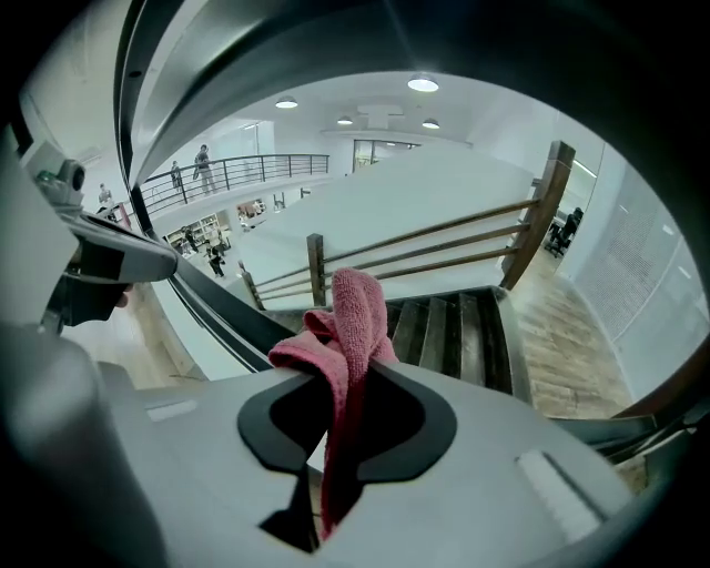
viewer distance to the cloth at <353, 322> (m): 0.087
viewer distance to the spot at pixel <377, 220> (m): 1.365
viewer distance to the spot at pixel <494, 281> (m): 1.109
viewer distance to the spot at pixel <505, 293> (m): 1.027
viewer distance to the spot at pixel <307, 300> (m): 2.405
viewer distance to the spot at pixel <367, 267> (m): 1.636
